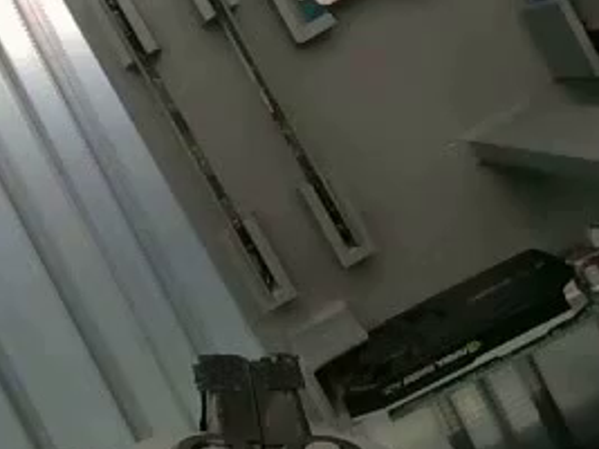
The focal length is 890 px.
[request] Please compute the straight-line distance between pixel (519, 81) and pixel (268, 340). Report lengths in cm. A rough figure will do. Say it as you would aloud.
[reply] fifteen centimetres
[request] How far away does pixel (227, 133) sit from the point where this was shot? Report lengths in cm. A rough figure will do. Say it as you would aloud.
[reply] thirty-six centimetres
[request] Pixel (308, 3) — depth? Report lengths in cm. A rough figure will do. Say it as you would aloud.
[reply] thirty-five centimetres
